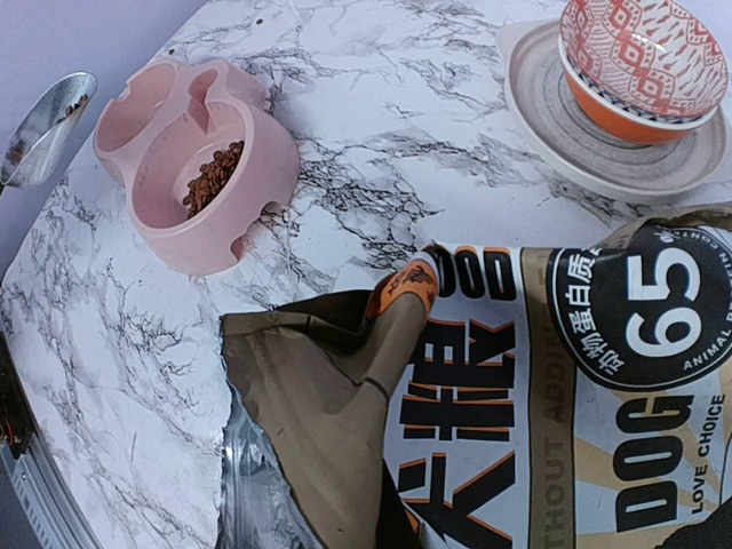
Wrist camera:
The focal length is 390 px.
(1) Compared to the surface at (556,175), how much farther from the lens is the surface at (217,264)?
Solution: The surface at (217,264) is farther from the camera than the surface at (556,175) by 2 inches.
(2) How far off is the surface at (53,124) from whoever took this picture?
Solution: Looking through the camera, the surface at (53,124) is about 9 inches away.
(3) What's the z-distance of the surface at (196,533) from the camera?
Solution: The surface at (196,533) appears at a camera distance of 10 inches.
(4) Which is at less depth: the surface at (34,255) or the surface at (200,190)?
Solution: Comparing how far the surface at (34,255) and the surface at (200,190) are from the camera, the nearer is the surface at (200,190).
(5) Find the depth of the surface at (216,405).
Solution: The photo places the surface at (216,405) at a depth of 11 inches.
